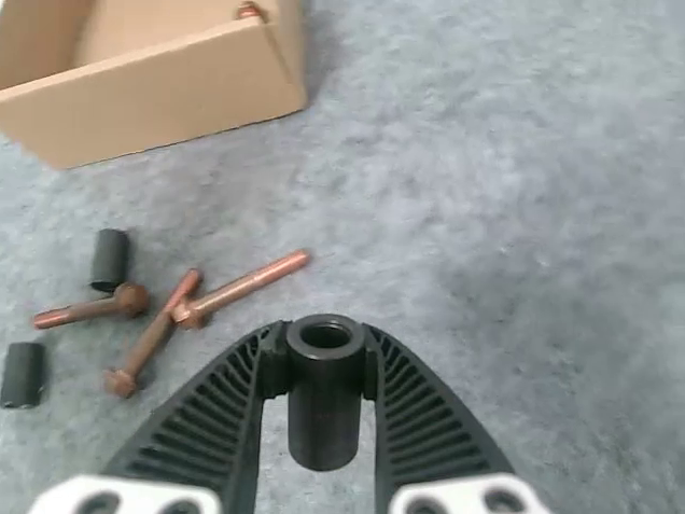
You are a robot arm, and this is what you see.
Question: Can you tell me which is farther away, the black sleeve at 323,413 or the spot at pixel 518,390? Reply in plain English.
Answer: Comparing the black sleeve at 323,413 with the spot at pixel 518,390, the object at greater depth is the spot at pixel 518,390.

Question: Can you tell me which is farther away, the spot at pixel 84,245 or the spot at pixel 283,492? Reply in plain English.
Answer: Comparing the spot at pixel 84,245 with the spot at pixel 283,492, the object at greater depth is the spot at pixel 84,245.

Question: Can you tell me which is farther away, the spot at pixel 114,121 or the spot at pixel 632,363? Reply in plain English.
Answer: Comparing the spot at pixel 114,121 with the spot at pixel 632,363, the object at greater depth is the spot at pixel 114,121.

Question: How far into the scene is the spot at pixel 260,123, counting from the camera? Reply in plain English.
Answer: Relative to the camera, the spot at pixel 260,123 sits at a depth of 0.307 m.

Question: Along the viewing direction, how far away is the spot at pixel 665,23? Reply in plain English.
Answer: The z-distance from the camera to the spot at pixel 665,23 is 0.260 m.

